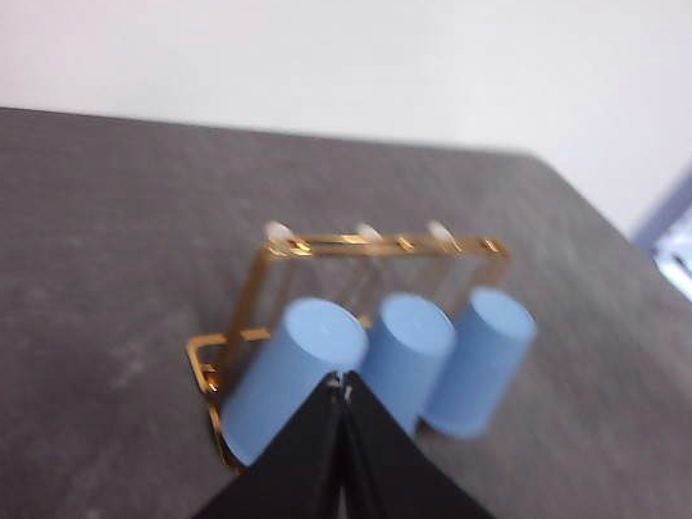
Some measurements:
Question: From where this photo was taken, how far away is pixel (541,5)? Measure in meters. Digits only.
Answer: 0.903

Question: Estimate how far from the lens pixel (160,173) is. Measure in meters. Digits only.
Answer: 0.679

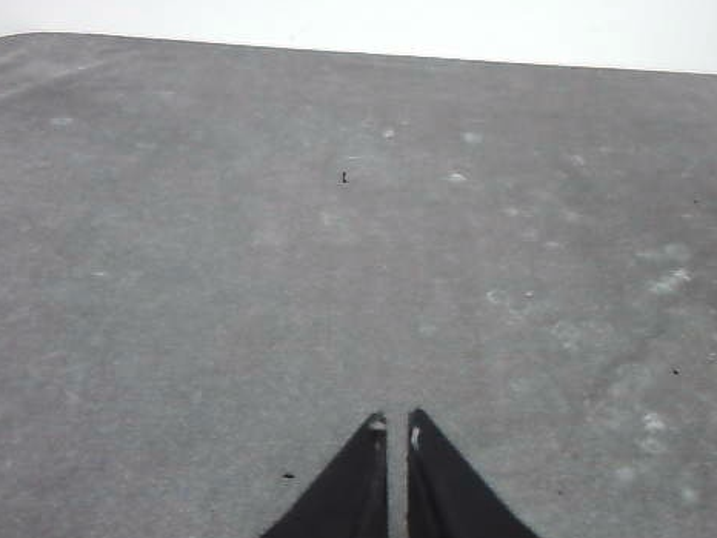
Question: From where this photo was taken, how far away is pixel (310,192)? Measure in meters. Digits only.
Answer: 0.448

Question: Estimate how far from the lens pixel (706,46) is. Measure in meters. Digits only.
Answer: 0.684

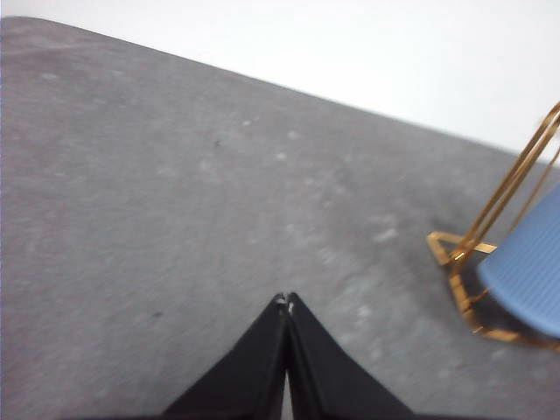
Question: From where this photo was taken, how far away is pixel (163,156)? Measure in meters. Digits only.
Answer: 0.404

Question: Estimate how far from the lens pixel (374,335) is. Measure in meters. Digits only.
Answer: 0.291

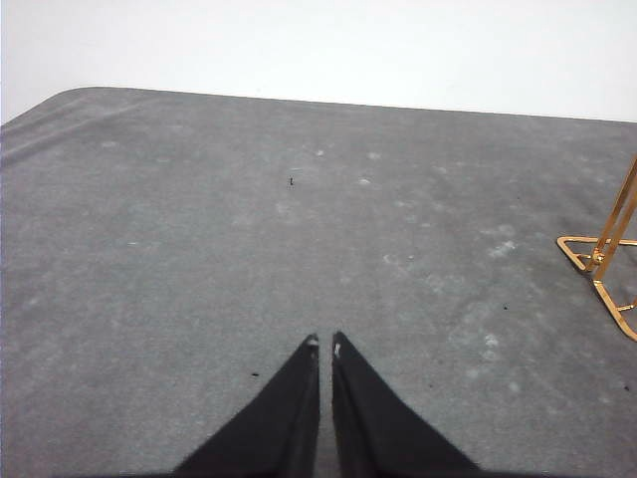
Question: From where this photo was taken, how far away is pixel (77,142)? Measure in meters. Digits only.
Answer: 0.510

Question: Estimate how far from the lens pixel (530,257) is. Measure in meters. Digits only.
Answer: 0.380

